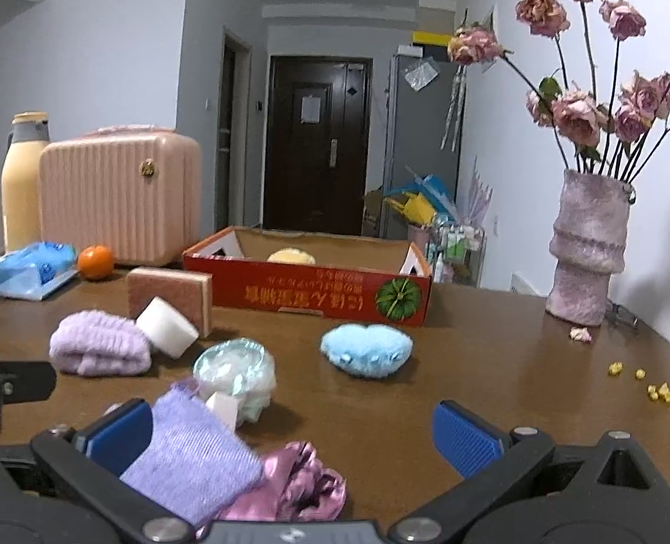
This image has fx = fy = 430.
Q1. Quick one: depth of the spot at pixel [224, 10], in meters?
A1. 3.22

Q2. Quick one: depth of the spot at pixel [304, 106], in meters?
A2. 4.75

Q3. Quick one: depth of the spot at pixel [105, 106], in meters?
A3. 2.72

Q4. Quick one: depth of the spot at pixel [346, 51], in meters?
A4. 4.51

